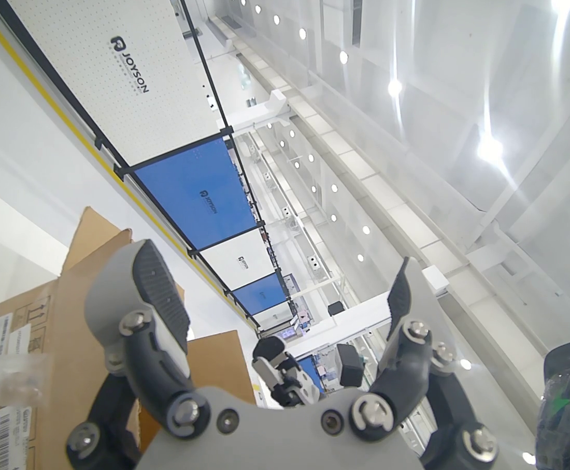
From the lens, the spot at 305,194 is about 794.2cm away.
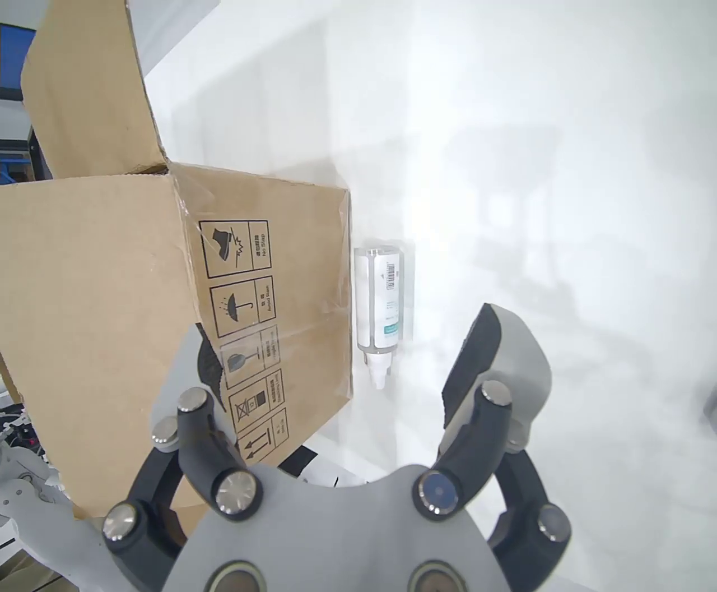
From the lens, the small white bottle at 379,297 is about 23.0cm away.
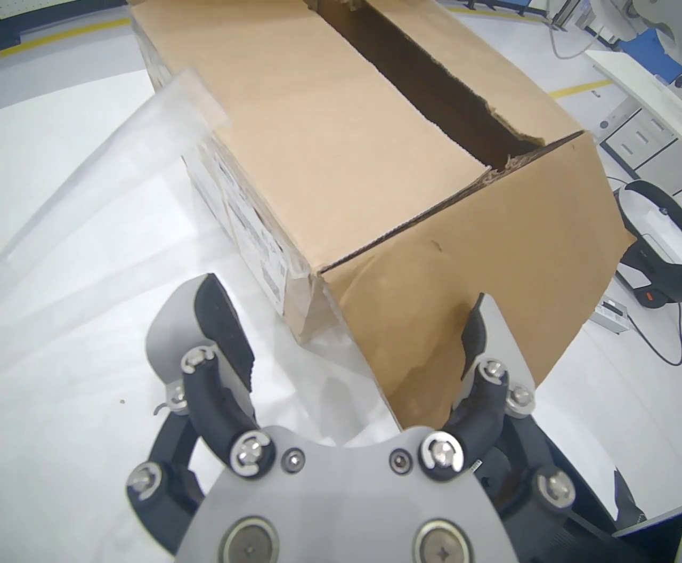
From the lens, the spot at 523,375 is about 8.4cm away.
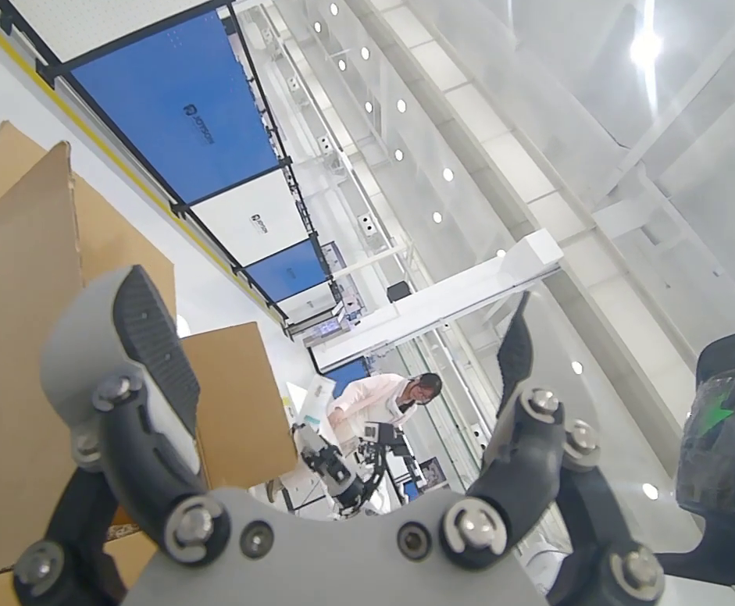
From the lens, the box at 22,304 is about 19.1cm away.
